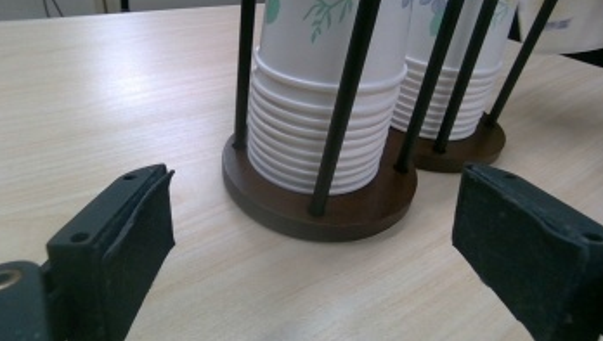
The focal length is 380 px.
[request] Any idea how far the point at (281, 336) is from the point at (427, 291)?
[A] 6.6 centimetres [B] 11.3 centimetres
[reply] [A] 6.6 centimetres
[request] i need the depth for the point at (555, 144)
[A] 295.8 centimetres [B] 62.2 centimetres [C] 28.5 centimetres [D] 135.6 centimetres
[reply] [C] 28.5 centimetres
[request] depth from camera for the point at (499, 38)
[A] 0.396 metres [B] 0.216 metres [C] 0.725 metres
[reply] [B] 0.216 metres
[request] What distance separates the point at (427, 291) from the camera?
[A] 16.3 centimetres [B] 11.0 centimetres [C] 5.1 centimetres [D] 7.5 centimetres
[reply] [A] 16.3 centimetres
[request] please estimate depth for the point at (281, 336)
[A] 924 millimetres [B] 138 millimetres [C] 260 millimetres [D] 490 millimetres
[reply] [B] 138 millimetres
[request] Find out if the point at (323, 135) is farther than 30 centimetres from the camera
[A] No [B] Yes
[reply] [A] No
